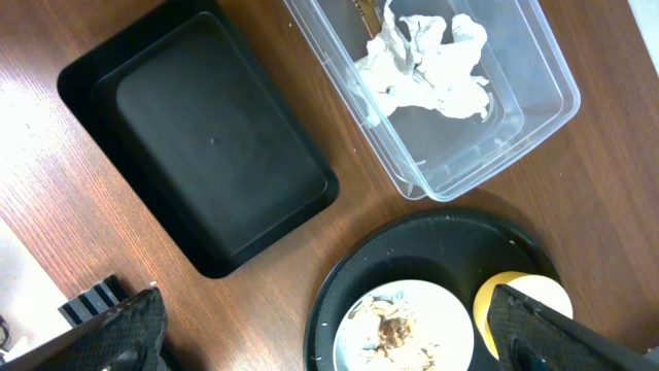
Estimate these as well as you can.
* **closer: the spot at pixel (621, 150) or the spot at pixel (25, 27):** spot at pixel (25, 27)
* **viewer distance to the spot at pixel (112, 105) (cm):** 37.7
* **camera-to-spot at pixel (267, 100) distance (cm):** 39.6
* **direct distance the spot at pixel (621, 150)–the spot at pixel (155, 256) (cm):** 63.3
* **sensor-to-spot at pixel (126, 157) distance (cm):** 38.0
